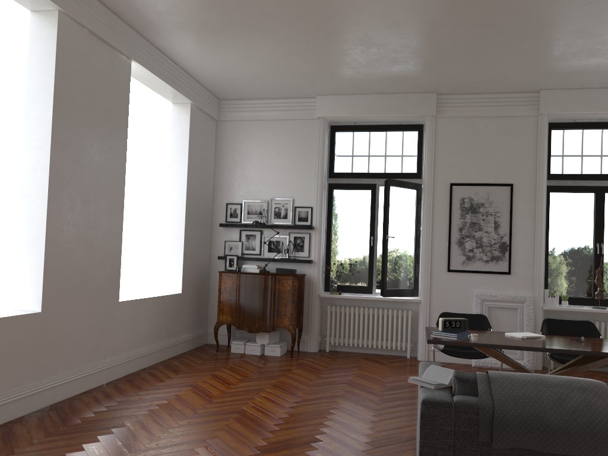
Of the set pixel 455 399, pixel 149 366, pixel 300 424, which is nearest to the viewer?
pixel 455 399

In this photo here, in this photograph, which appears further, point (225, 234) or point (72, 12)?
point (225, 234)

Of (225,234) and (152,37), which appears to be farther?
(225,234)

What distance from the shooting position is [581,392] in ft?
10.2

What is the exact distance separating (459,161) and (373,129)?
1445 mm

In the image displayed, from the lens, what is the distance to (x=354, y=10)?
17.6ft

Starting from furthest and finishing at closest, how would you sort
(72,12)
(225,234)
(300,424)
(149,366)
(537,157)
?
(225,234) → (537,157) → (149,366) → (72,12) → (300,424)

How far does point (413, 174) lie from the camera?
8232 mm

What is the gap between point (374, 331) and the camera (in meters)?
8.12

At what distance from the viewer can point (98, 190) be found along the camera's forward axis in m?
5.54

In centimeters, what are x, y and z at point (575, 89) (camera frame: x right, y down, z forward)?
(382, -211, 741)

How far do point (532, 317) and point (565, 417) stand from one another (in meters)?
4.77

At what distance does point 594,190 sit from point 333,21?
472 cm

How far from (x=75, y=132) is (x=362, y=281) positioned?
4816 mm

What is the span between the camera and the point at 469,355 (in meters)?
6.05

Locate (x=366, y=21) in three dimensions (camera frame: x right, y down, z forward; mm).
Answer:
(659, -2315, 5594)

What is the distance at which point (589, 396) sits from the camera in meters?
3.08

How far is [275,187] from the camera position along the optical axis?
27.6 feet

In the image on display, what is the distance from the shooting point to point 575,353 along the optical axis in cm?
460

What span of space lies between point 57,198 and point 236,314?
3.47m

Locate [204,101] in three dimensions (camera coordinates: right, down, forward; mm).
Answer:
(-1520, -2104, 8045)

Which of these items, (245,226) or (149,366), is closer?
(149,366)

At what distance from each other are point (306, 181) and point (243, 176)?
3.42ft
